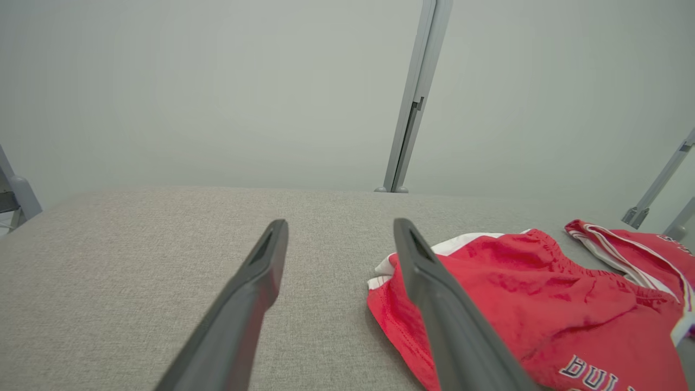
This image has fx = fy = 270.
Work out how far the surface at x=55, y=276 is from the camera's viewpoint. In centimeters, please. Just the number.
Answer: 24.5
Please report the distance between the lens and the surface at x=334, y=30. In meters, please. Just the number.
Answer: 0.566
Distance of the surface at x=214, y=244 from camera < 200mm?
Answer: no
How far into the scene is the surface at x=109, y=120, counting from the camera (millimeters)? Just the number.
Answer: 585
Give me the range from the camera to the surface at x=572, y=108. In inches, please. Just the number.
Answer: 29.1
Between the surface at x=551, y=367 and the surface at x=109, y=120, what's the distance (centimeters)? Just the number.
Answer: 85.8
